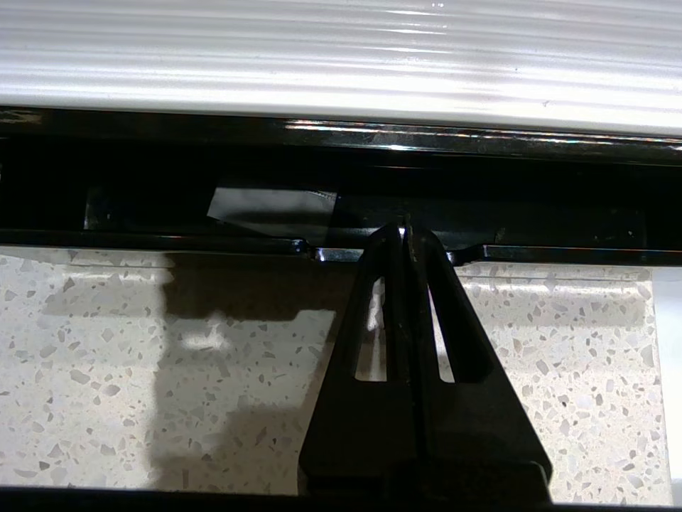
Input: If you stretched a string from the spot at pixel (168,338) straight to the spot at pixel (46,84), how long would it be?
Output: 93 mm
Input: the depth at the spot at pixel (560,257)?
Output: 116 mm
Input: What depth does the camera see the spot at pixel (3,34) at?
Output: 120 mm
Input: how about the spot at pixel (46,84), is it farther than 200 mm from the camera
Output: no
